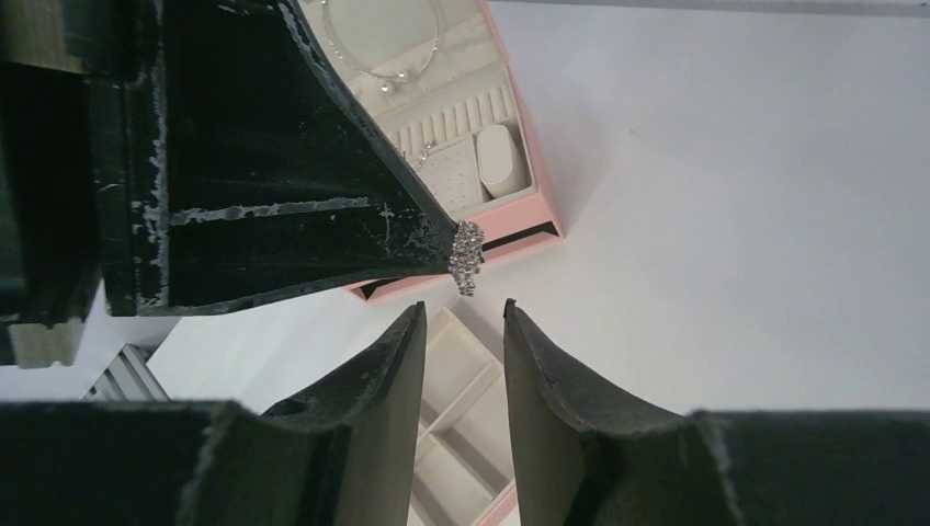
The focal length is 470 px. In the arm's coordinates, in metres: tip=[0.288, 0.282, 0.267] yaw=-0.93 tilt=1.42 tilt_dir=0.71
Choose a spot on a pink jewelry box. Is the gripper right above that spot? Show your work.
Pink jewelry box: pixel (385, 37)
Spot straight below the gripper: (463, 316)
Gap right in the picture ≈ -0.142 m
Gap up in the picture ≈ 0.378 m
Picture right, in the arm's axes = (cos(yaw), sin(yaw)) = (cos(-0.93), sin(-0.93)) = (0.598, -0.802)
Picture up, in the arm's axes = (-sin(yaw), cos(yaw)) = (0.802, 0.598)
Move = gap right · picture right + gap up · picture up = -0.142 · (0.598, -0.802) + 0.378 · (0.802, 0.598) = (0.218, 0.340) m
New position = tip + move = (0.288, 0.282) + (0.218, 0.340) = (0.506, 0.622) m
Distance to move = √(0.218² + 0.340²) = 0.404 m
Lined up (within 0.02 m)? 0.404 ≥ 0.02, so no
